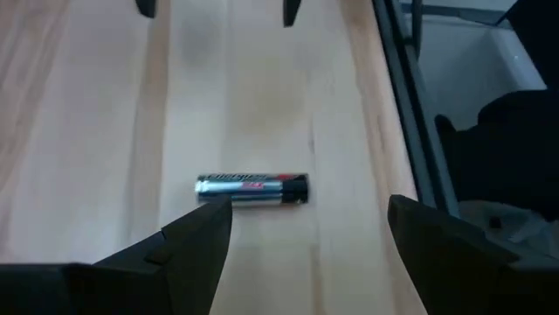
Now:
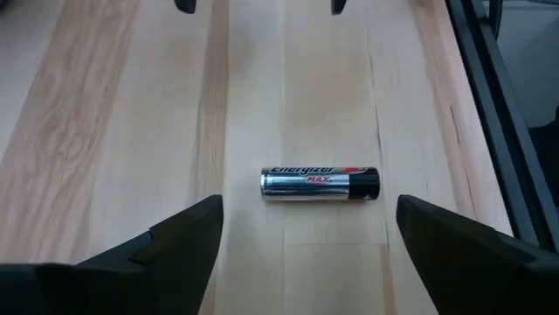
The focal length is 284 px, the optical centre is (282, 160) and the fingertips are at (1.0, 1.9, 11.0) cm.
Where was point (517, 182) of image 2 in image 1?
[430, 187]
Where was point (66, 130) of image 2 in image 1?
out of view
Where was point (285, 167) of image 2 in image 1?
[221, 174]
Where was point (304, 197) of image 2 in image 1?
[239, 202]
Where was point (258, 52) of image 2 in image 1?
[200, 57]
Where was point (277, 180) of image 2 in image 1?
[213, 186]
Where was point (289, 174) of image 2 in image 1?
[225, 180]
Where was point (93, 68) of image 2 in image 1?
[14, 66]
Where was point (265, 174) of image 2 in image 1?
[202, 180]
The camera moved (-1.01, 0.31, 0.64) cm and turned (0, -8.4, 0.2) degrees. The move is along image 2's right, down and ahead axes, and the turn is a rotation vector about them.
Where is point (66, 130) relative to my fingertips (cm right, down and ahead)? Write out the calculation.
Same point in image 1: out of view, so can't triangulate
Depth ≈ 13.9 cm
Right of the camera = (x - centre x) * depth / focal length = (66 - 282) * 13.9 / 284 = -10.6 cm
Down from the camera = (y - centre y) * depth / focal length = (130 - 160) * 13.9 / 284 = -1.5 cm
Offset = (right, down, depth) - fingertips = (-10.6, -1.5, 13.9) - (1.0, 1.9, 11.0) = (-11.6, -3.4, 2.9) cm
Between the fingers? no
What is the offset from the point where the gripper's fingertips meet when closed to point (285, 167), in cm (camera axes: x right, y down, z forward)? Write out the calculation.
Same point in image 1: (221, 174)
Lens distortion: small
With the camera's turn undone = (221, 174) rotated by (0, 8.4, -0.2) degrees = (264, 174)
Disparity in x = 264 - 285 = -21 px
Pixels from centre = 264 - 282 = -18 px
Depth = (focal length * move right - pixels from centre * move ahead) / disparity = (284 * (-1.01) - (-18) * 0.64) / (-21) = (-286.84 - (-11.52)) / (-21) = -275.32 / (-21) = 13.1 cm
Right of the camera = (x - centre x) * depth / focal length = (285 - 282) * 13.1 / 284 = 0.1 cm
Down from the camera = (y - centre y) * depth / focal length = (167 - 160) * 13.1 / 284 = 0.3 cm
Offset = (right, down, depth) - fingertips = (0.1, 0.3, 13.1) - (1.0, 1.9, 11.0) = (-0.9, -1.6, 2.1) cm
Between the fingers? no
